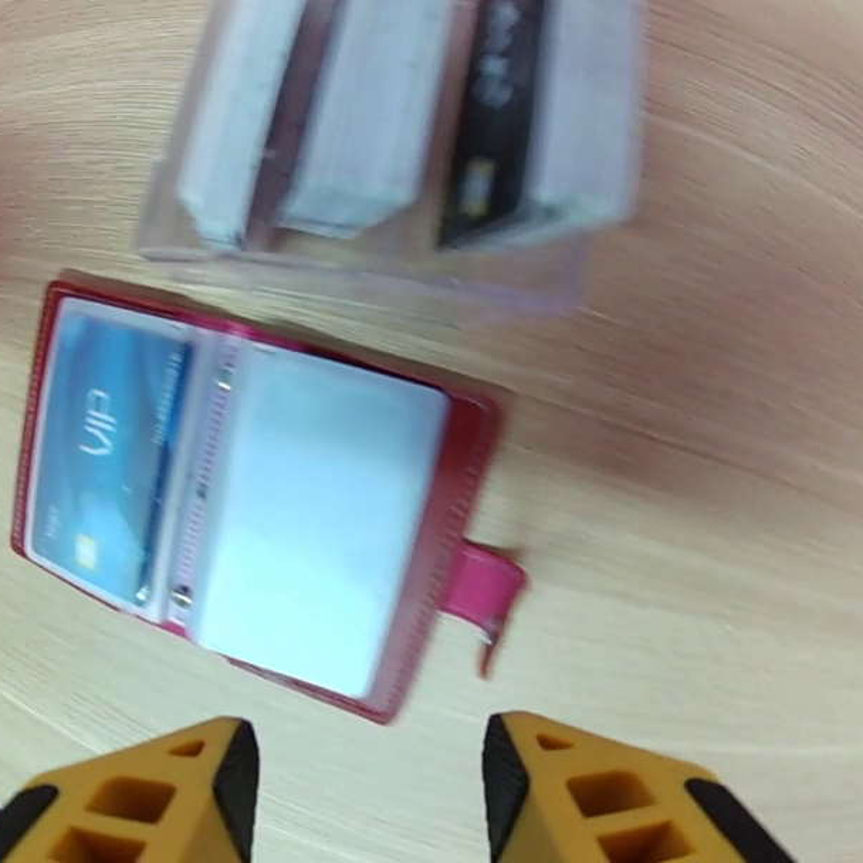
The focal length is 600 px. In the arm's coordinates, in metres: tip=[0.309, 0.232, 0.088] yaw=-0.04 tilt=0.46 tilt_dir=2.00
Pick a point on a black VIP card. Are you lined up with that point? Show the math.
Black VIP card: at (487, 183)
Spot straight below the gripper: (432, 599)
Error right in the image: about 0.017 m
Error up in the image: about 0.096 m
Image right, in the arm's axes = (cos(yaw), sin(yaw)) = (cos(-0.04), sin(-0.04)) = (0.999, -0.040)
Image up, in the arm's axes = (-sin(yaw), cos(yaw)) = (0.040, 0.999)
Move = error right * image right + error up * image up = 0.017 * (0.999, -0.040) + 0.096 * (0.040, 0.999) = (0.021, 0.095) m
New position = tip + move = (0.309, 0.232) + (0.021, 0.095) = (0.330, 0.327) m
Distance to move = sqrt(0.021^2 + 0.095^2) = 0.097 m
Lined up (within 0.02 m)? 0.097 >= 0.02, so no
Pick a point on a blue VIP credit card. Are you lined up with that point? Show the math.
Blue VIP credit card: at (117, 379)
Spot straight below the gripper: (432, 599)
Error right in the image: about -0.096 m
Error up in the image: about 0.064 m
Image right, in the arm's axes = (cos(yaw), sin(yaw)) = (cos(-0.04), sin(-0.04)) = (0.999, -0.040)
Image up, in the arm's axes = (-sin(yaw), cos(yaw)) = (0.040, 0.999)
Move = error right * image right + error up * image up = -0.096 * (0.999, -0.040) + 0.064 * (0.040, 0.999) = (-0.093, 0.068) m
New position = tip + move = (0.309, 0.232) + (-0.093, 0.068) = (0.216, 0.300) m
Distance to move = sqrt((-0.093)^2 + 0.068^2) = 0.115 m
Lined up (within 0.02 m)? 0.115 >= 0.02, so no
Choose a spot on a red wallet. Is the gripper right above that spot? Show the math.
Red wallet: at (259, 490)
Spot straight below the gripper: (432, 599)
Error right in the image: about -0.048 m
Error up in the image: about 0.031 m
Image right, in the arm's axes = (cos(yaw), sin(yaw)) = (cos(-0.04), sin(-0.04)) = (0.999, -0.040)
Image up, in the arm's axes = (-sin(yaw), cos(yaw)) = (0.040, 0.999)
Move = error right * image right + error up * image up = -0.048 * (0.999, -0.040) + 0.031 * (0.040, 0.999) = (-0.047, 0.033) m
New position = tip + move = (0.309, 0.232) + (-0.047, 0.033) = (0.262, 0.265) m
Distance to move = sqrt((-0.047)^2 + 0.033^2) = 0.057 m
Lined up (within 0.02 m)? 0.057 >= 0.02, so no
